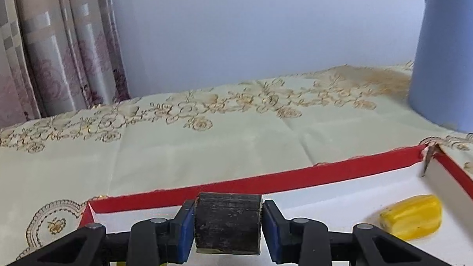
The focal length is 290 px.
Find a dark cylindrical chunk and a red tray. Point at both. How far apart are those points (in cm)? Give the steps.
Dark cylindrical chunk: pixel (227, 216), depth ≈ 13.5 cm
Red tray: pixel (310, 177), depth ≈ 23.0 cm
Offset across the image ≈ 6.6 cm
Depth offset = 23.0 − 13.5 = 9.5 cm
Straight-line distance = √(offset across the image² + depth offset²) = √(6.6² + 9.5²) = 11.6 cm
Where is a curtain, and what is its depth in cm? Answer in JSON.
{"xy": [28, 13], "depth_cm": 57.2}
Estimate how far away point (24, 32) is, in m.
0.592
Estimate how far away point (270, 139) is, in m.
0.332
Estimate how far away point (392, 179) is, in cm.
23.9
